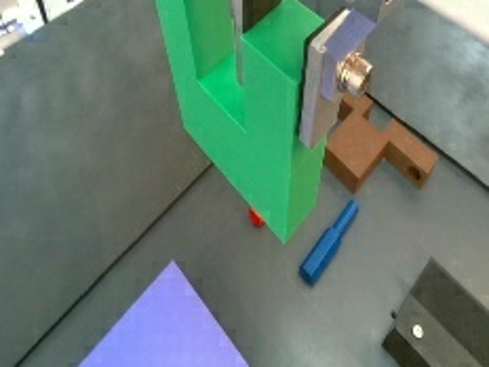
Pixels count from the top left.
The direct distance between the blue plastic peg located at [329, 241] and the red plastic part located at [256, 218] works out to 0.09 metres.
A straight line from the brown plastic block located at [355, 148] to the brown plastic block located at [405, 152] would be 0.07 metres long.
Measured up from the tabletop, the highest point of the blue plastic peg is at 0.02 metres.
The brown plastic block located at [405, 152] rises 0.03 metres from the tabletop.
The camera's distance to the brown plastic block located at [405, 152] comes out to 0.44 metres.
